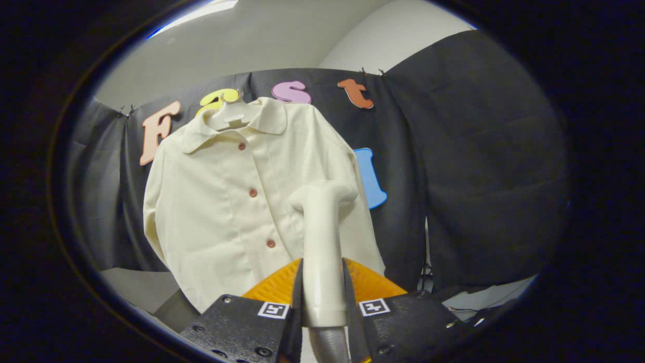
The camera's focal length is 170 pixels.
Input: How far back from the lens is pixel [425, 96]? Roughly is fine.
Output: 31 inches.
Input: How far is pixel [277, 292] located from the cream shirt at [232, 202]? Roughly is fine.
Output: 9 inches.
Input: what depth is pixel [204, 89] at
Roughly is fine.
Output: 25 inches.
